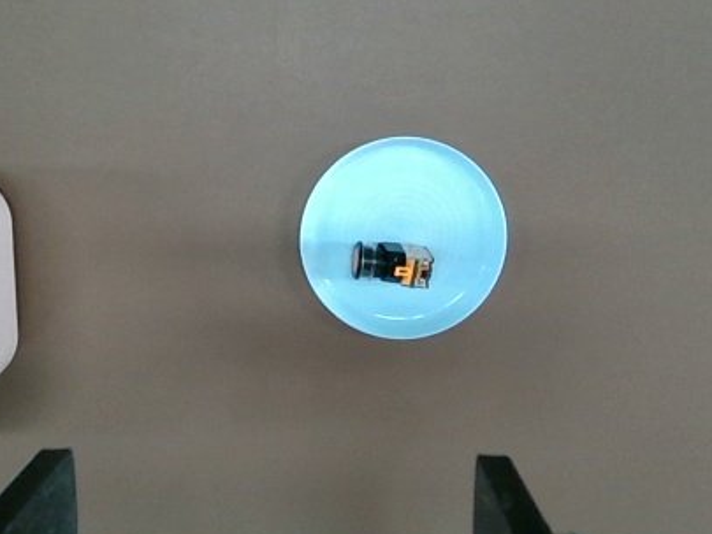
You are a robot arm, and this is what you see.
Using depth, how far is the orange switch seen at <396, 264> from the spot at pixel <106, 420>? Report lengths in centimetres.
32 cm.
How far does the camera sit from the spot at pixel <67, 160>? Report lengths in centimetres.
60 cm.
